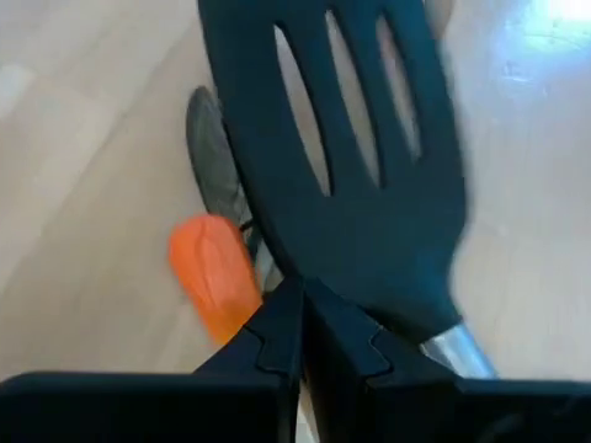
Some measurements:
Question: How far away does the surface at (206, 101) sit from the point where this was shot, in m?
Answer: Depth: 0.138 m.

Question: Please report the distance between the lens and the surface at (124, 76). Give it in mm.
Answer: It's about 137 mm away.

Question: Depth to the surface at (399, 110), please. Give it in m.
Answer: Looks like 0.149 m.

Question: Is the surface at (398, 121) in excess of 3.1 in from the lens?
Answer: yes

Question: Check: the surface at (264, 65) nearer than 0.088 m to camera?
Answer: no

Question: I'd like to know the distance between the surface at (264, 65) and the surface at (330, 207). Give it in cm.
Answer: Estimated: 5.4 cm.

